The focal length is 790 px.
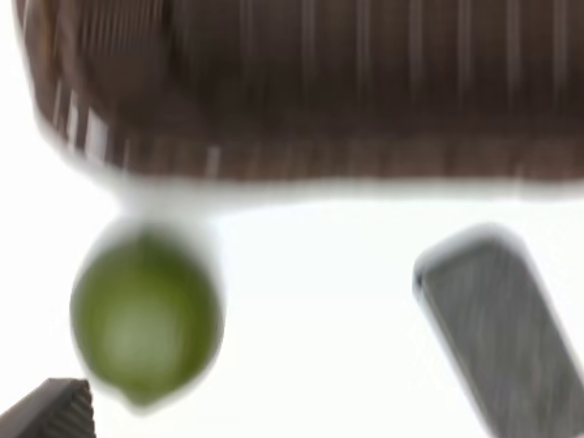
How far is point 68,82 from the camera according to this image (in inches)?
9.08

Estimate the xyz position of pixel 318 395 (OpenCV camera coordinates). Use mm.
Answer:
(12, 81, 362)

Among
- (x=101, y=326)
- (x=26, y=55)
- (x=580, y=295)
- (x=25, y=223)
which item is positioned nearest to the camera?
(x=26, y=55)

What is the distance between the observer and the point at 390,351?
363 mm

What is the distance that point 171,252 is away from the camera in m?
0.329

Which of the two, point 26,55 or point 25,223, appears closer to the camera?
point 26,55

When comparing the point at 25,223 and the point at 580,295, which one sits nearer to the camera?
the point at 25,223

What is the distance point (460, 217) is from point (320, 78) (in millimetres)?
90

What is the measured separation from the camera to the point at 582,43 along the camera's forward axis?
1.101ft

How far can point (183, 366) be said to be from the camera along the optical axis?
298 millimetres

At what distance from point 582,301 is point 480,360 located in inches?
2.20

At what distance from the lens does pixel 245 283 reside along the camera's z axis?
347 mm

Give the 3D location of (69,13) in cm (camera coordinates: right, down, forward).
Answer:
(-6.4, -5.9, 23.2)

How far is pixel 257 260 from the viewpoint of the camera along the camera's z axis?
0.346 m

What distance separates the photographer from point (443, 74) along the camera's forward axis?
0.334 metres

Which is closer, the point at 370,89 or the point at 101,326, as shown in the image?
the point at 101,326

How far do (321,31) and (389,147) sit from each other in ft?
0.301

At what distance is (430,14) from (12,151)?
18.0 cm

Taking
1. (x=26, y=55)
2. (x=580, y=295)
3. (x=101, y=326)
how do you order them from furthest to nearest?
1. (x=580, y=295)
2. (x=101, y=326)
3. (x=26, y=55)

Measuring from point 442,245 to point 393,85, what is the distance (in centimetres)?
7.7

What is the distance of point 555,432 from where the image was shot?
38.3 centimetres

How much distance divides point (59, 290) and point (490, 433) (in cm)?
21.0

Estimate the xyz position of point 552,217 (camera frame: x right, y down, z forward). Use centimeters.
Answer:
(12.0, -0.1, 36.0)
